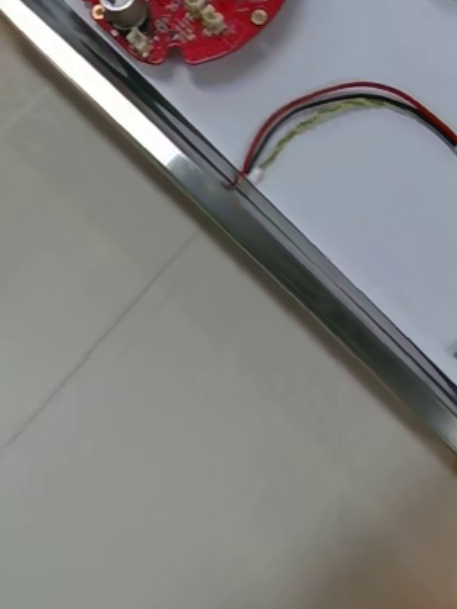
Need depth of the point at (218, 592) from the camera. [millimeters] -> About 268 millimeters from the camera.
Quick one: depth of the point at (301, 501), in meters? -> Around 0.27 meters.
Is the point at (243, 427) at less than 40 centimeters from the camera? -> yep
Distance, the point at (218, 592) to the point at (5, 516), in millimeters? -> Around 110 millimeters.
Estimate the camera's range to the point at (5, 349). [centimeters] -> Roughly 26 centimeters.
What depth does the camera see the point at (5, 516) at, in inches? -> Estimated at 11 inches.
